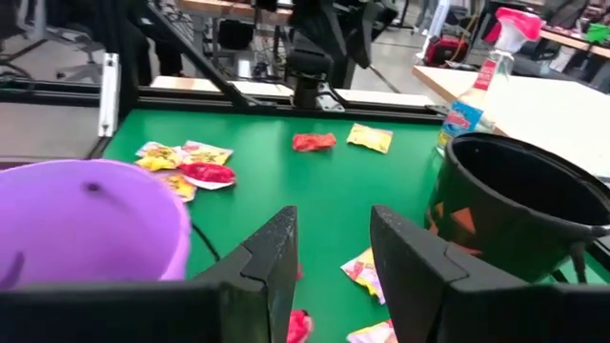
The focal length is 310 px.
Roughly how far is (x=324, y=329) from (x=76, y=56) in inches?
147.81

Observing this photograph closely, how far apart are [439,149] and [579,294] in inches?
25.52

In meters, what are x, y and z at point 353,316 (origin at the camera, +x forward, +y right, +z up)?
(0.320, 0.050, -0.151)

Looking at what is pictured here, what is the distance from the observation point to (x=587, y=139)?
2.465 feet

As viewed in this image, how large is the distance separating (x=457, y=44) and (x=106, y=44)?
4.582 meters

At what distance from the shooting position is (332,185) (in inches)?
19.54

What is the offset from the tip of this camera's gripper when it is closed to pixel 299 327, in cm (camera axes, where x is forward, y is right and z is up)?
(17.7, -1.5, -12.7)

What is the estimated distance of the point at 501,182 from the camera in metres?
0.434

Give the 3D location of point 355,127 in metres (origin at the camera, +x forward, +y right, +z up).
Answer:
(0.666, 0.108, 0.092)

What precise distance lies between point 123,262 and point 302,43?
18.66 inches

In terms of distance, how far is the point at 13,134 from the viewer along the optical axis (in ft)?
1.626

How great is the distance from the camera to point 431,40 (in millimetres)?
4313

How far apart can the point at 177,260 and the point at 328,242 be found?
9.28 inches

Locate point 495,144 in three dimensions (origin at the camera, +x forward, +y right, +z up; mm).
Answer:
(418, 258, 35)

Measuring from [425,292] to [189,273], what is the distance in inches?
12.47

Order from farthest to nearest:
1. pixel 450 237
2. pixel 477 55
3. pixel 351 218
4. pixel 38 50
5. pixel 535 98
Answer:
1. pixel 477 55
2. pixel 38 50
3. pixel 535 98
4. pixel 351 218
5. pixel 450 237

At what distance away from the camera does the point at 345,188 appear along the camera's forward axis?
19.54 inches

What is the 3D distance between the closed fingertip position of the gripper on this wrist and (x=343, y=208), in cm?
35.1

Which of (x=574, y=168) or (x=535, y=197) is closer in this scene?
(x=574, y=168)

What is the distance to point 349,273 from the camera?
360mm

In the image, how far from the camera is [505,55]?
50.4cm

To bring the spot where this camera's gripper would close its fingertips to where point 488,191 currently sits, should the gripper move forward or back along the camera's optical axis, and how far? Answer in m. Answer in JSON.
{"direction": "forward", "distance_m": 0.191}

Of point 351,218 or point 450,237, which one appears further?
point 351,218

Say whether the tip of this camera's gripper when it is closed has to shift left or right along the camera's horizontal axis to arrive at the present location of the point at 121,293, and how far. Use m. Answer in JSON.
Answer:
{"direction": "left", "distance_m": 0.031}

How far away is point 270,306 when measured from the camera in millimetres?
63

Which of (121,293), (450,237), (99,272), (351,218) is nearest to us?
(121,293)
